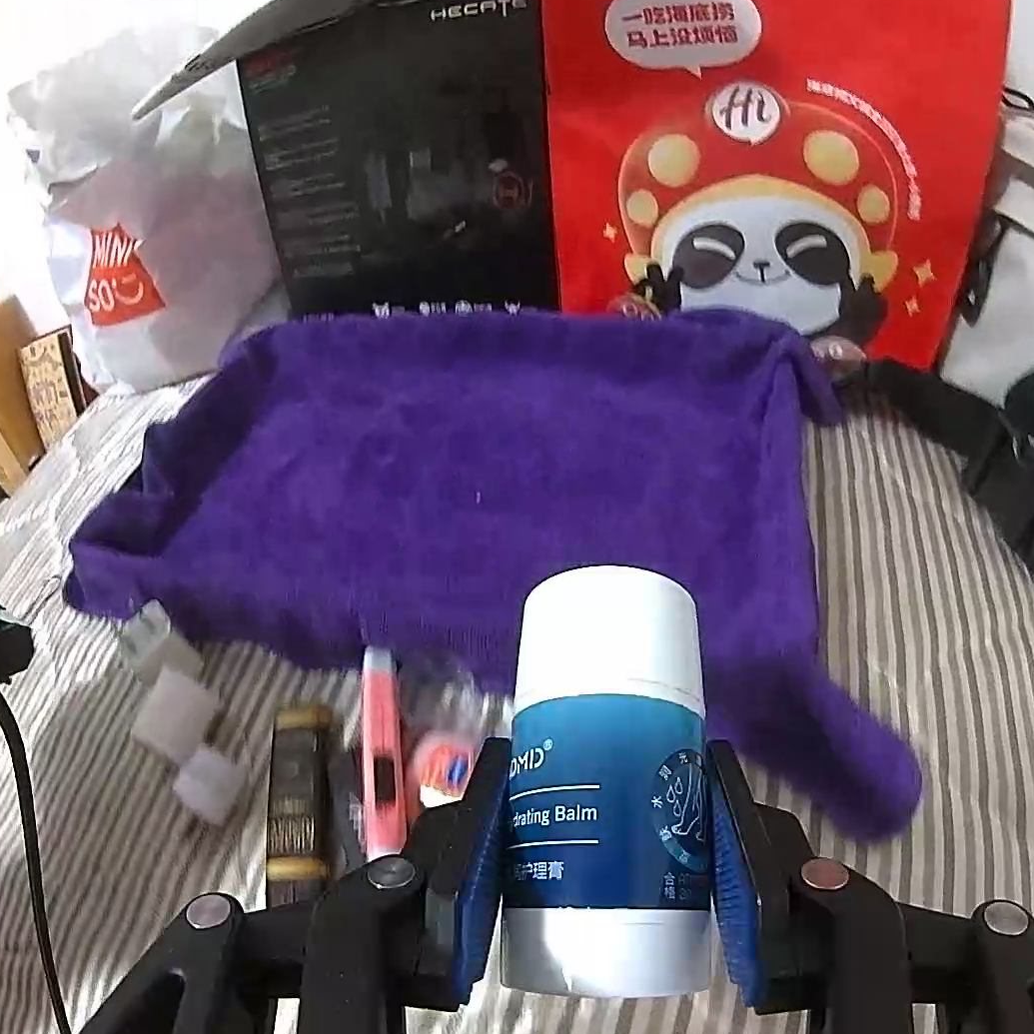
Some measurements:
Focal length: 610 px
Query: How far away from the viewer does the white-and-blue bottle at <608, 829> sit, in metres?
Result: About 0.088 metres.
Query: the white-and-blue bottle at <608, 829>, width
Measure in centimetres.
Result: Best guess: 3.3 centimetres.
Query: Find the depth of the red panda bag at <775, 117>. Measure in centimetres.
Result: Maybe 22.2 centimetres.
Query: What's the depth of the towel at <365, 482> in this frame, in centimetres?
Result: That's 27.9 centimetres.
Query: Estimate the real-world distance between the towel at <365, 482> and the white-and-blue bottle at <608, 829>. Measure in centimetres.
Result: ~24.3 centimetres
